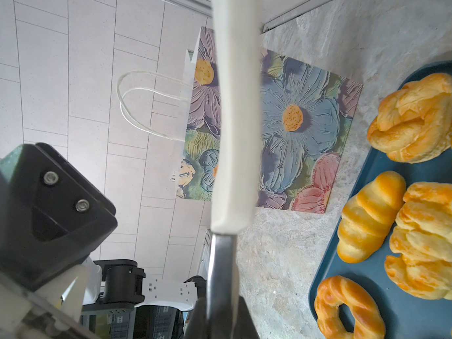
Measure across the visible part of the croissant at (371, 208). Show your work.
Real size ≈ 13.0 cm
Edges: (345, 261), (390, 171)
Apparent size = √((390 - 345)² + (261 - 171)²) = 101 px
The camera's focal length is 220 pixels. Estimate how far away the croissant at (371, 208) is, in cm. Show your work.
Distance = focal length · real size / apparent size = 220 · 13.0 / 101 = 28.3 cm
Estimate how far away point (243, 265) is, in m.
0.66
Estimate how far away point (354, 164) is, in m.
0.35
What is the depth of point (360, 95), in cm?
35.5
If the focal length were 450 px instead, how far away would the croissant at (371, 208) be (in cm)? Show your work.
Distance = focal length · real size / apparent size = 450 · 13.0 / 101 = 57.9 cm
